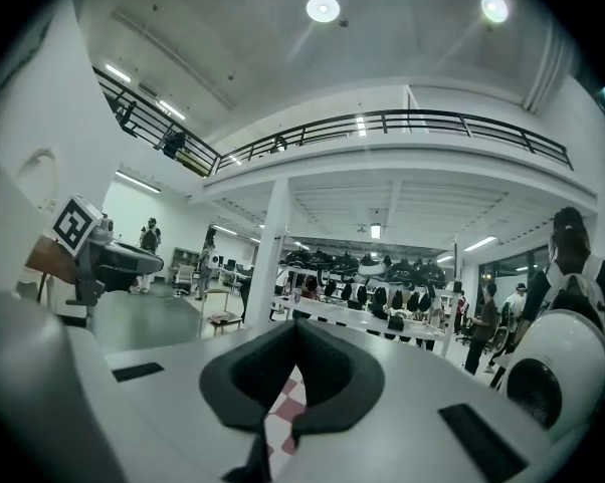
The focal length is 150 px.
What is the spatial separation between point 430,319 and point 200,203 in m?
6.181

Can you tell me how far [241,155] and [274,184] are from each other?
2.002 meters

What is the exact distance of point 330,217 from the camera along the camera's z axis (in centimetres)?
388.7

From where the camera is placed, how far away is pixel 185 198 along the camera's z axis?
3936 millimetres

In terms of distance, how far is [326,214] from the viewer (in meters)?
3.787

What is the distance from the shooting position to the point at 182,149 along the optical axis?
110.70 inches

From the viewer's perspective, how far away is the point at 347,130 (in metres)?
2.107

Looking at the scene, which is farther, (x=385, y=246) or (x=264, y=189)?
(x=264, y=189)

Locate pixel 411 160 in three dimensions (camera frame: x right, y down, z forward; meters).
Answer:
(1.209, -0.901, 1.375)

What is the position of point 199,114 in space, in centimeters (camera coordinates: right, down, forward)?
(-394.9, -495.1, 418.7)

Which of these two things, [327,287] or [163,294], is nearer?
[327,287]

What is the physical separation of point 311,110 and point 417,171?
4834mm

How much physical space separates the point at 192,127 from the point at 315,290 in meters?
7.931

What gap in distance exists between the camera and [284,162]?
2.148 metres

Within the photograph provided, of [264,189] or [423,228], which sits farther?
[423,228]

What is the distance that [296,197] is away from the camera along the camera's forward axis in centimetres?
319.9

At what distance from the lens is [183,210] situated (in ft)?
12.917
